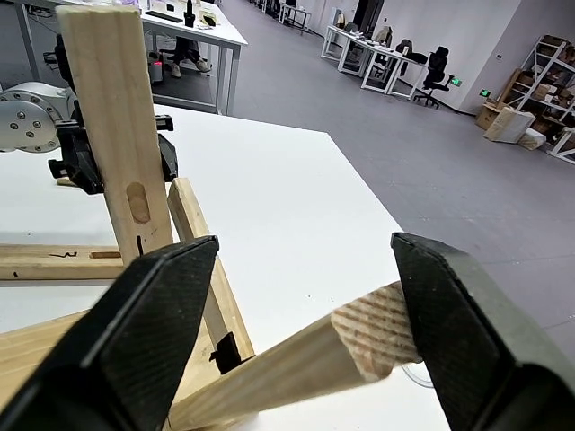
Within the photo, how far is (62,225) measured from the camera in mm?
341

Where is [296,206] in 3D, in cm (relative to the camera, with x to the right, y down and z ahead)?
(-0.2, -3.9, 49.8)

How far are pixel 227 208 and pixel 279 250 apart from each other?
0.385 ft

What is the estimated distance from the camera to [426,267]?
0.241ft

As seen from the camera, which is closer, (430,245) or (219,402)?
(430,245)

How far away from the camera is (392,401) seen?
28.2 cm

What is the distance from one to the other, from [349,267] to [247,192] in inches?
8.87

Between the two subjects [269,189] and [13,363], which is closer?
[13,363]

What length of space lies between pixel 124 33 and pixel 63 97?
165mm

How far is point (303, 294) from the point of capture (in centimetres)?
35.6

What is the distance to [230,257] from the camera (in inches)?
14.65

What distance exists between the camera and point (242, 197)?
0.478 meters

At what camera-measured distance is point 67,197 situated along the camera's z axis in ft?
1.239

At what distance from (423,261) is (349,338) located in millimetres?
29

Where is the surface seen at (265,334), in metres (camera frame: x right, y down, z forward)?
(-0.037, 0.118, 0.303)

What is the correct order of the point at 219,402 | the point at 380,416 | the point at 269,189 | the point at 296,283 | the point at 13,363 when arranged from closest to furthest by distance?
the point at 219,402 → the point at 13,363 → the point at 380,416 → the point at 296,283 → the point at 269,189

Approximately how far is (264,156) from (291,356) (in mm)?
563

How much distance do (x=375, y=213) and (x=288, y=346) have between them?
19.26 inches

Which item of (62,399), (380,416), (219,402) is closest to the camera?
(62,399)

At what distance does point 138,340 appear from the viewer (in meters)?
0.060

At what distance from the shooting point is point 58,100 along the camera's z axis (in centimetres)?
25.2

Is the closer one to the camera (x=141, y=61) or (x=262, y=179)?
(x=141, y=61)

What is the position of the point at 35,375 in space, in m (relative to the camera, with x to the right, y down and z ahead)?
(-0.044, 0.024, 0.044)
